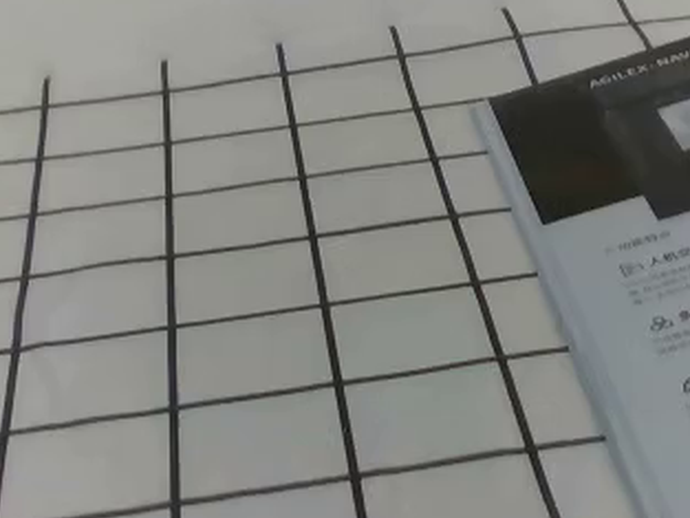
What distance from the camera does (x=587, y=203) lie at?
0.447 meters

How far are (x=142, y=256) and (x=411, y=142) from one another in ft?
0.364

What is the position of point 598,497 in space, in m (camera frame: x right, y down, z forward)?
(0.066, 0.062, 0.344)

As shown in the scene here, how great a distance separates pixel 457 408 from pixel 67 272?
15.1 cm

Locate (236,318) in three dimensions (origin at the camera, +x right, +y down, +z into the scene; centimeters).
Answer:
(-3.5, 1.9, 42.9)

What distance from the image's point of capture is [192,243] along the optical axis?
465 mm

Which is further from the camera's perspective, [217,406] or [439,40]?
[439,40]

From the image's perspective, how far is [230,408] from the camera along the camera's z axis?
0.394 meters

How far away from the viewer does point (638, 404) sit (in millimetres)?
369

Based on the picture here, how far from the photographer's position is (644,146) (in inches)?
18.32

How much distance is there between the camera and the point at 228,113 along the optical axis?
53.4 cm

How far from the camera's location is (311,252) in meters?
0.454

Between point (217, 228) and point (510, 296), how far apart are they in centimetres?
11.2

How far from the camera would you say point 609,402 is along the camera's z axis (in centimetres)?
37.3

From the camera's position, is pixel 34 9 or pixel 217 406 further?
pixel 34 9

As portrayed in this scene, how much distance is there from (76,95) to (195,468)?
227 millimetres

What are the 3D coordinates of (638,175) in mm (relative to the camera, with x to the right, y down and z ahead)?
(99, -28, 453)

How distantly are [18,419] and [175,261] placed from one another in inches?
3.36

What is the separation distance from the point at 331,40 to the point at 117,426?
0.230 meters

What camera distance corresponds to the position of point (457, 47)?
54.8 centimetres

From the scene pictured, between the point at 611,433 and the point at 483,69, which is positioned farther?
the point at 483,69
